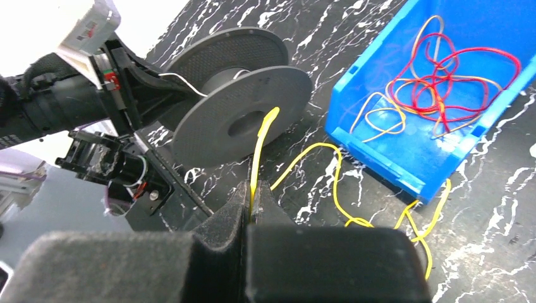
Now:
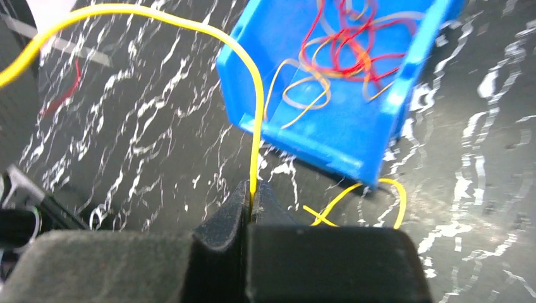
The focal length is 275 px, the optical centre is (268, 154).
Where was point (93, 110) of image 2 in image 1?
hidden
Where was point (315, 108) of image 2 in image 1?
[390, 133]
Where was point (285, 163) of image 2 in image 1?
[355, 169]
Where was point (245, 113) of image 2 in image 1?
[339, 126]
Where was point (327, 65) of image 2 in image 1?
[406, 101]
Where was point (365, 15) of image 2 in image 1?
[448, 68]
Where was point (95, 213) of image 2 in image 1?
[190, 171]
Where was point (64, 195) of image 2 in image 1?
[166, 152]
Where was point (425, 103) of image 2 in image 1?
[481, 150]
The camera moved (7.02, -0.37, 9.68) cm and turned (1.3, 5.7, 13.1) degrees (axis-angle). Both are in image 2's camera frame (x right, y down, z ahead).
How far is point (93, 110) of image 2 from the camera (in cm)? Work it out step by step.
In image 1: hidden, so can't triangulate
Depth by eye ≈ 46.0 cm
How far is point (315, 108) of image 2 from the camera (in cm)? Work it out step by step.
In image 1: (390, 133)
Lens distortion: small
Without the rotation = (390, 133) rotated by (-1.3, -5.7, -13.1) degrees = (352, 117)
Disparity in x = 352 - 315 = 37 px
Pixels from centre = 352 - 268 = 84 px
Depth = (focal length · move right - pixels from centre · move ahead) / disparity = (275 · 7.02 - 84 · 9.68) / 37 = (1930.5 - 813.12) / 37 = 1117.38 / 37 = 30.2 cm
